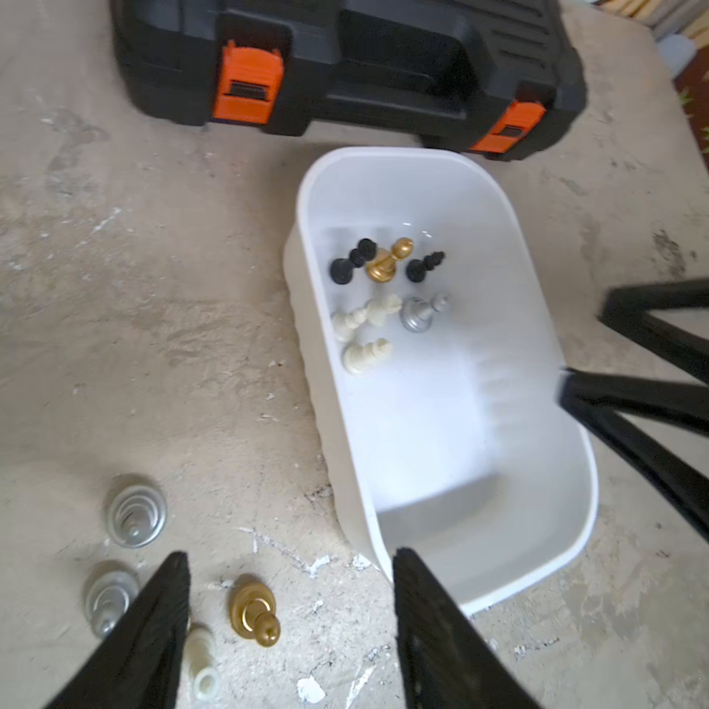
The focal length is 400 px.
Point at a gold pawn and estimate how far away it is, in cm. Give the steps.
Position in the image: (255, 621)
Endpoints: (247, 582), (259, 644)
Size in pixels = √((259 − 247)² + (644 − 582)²) = 63 px
True size ≈ 3.3 cm
Depth = focal length × true size ÷ size in pixels = 400 × 3.3 ÷ 63 = 21.0 cm
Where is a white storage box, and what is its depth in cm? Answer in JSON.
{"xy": [456, 451], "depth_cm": 29.0}
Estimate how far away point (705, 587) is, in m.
0.35
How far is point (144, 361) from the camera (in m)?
0.23
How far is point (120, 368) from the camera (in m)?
0.23
